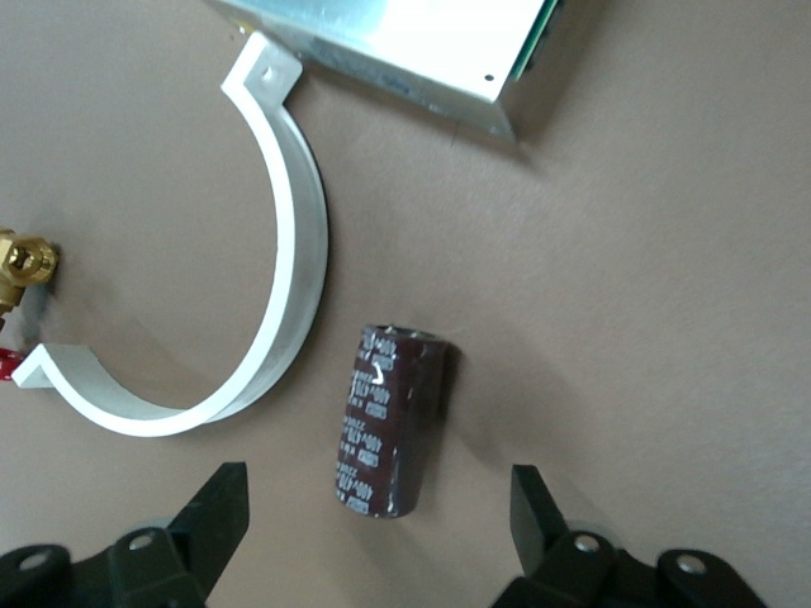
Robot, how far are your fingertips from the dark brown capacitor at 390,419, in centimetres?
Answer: ~2.7 centimetres
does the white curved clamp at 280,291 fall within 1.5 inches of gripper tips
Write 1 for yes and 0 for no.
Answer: 0
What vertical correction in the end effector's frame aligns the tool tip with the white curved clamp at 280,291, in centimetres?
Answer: Up by 6.7 centimetres
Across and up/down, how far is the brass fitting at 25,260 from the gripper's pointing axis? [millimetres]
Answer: Left by 182 millimetres, then up by 80 millimetres
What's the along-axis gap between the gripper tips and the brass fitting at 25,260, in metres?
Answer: ~0.086 metres
